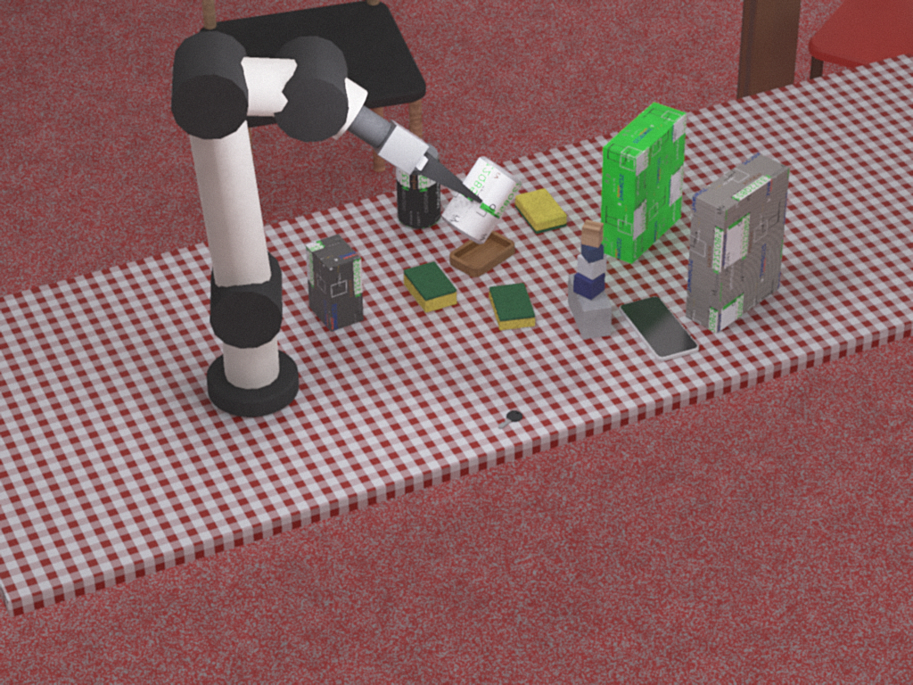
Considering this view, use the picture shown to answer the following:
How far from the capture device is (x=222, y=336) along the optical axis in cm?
364.3

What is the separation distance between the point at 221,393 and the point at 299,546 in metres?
1.194

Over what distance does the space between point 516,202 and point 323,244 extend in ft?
1.397

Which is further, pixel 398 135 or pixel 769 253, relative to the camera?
pixel 769 253

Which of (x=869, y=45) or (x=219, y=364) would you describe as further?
(x=869, y=45)

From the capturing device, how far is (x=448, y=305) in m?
3.942

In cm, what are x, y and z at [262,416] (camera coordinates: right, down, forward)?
(-29.5, 11.2, 373.2)

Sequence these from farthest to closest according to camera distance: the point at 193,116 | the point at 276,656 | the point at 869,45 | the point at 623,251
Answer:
the point at 869,45 → the point at 276,656 → the point at 623,251 → the point at 193,116

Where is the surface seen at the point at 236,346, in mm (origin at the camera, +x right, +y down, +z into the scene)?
(-327, 6, 3656)

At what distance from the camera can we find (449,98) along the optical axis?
6.168m

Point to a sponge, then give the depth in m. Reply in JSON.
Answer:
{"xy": [512, 306], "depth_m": 3.904}

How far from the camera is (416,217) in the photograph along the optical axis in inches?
161.18

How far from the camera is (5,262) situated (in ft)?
18.488

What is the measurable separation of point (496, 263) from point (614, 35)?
249.2 cm

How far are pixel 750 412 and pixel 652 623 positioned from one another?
26.52 inches

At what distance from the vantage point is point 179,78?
3391 mm

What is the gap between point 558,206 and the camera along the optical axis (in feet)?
13.519

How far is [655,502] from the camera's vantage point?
195.33 inches
